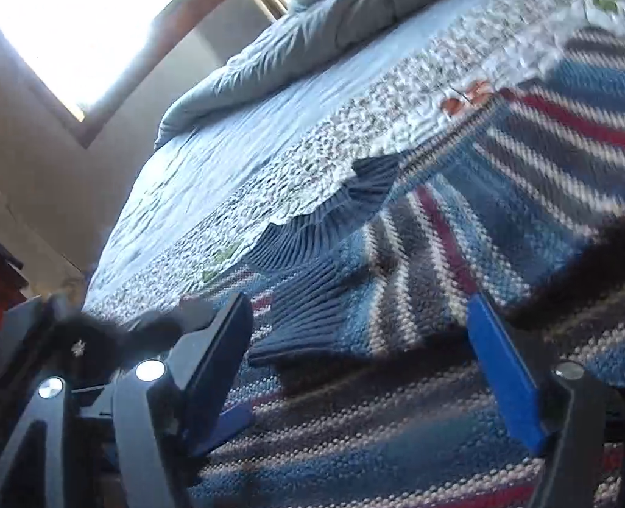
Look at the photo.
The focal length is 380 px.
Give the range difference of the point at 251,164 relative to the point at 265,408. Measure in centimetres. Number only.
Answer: 40.0
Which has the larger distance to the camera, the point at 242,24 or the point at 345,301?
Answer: point at 242,24
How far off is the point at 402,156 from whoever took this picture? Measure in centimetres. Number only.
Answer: 29.1
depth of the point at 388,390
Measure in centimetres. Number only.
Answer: 16.8
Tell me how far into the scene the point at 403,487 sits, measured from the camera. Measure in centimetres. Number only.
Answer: 13.3
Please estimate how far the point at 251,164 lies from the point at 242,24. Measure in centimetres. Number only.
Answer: 122.8
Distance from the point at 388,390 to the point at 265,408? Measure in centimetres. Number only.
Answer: 8.6
